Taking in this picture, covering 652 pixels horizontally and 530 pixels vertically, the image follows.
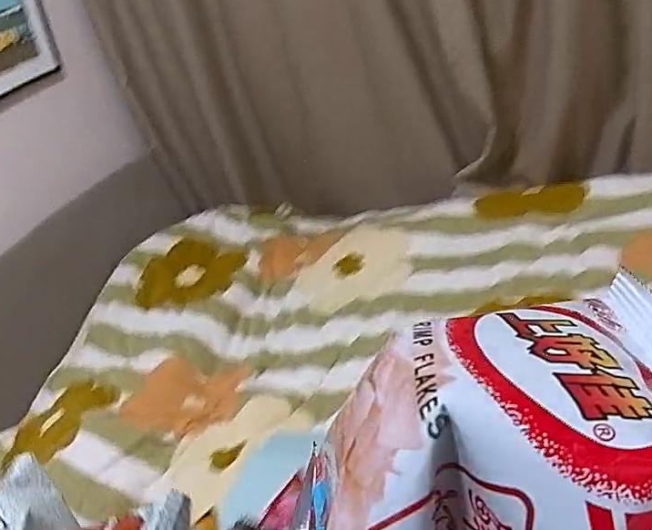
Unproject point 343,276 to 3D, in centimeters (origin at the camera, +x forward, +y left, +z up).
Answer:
(122.7, -3.9, -2.5)

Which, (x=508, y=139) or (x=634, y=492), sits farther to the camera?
(x=508, y=139)

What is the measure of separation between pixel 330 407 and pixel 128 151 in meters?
1.284

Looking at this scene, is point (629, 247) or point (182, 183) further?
point (182, 183)

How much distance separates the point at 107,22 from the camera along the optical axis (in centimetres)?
162.2

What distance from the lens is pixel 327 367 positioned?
0.970 m

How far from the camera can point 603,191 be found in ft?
3.678

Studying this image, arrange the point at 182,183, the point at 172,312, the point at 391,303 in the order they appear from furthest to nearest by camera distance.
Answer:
the point at 182,183
the point at 172,312
the point at 391,303

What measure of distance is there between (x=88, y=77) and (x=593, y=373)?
1.898 meters

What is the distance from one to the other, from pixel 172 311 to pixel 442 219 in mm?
662

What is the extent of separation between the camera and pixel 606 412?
0.075 meters

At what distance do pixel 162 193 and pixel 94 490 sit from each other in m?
1.118

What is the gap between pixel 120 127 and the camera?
1.751 m

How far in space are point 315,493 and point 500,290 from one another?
2.997 feet

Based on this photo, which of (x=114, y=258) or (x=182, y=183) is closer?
(x=114, y=258)

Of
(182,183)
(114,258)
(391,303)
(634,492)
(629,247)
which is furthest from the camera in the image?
(182,183)

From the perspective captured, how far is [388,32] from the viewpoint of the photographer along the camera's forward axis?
1400 mm

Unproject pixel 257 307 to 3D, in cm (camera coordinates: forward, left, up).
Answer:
(130.6, 16.1, -9.3)

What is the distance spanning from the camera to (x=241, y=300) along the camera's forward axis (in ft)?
4.317

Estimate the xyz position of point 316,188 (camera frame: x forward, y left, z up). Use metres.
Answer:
(1.792, 0.037, 0.243)

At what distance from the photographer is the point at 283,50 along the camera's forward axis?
156.8 cm

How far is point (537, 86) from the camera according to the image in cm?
127.8

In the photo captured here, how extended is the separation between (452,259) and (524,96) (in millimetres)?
513
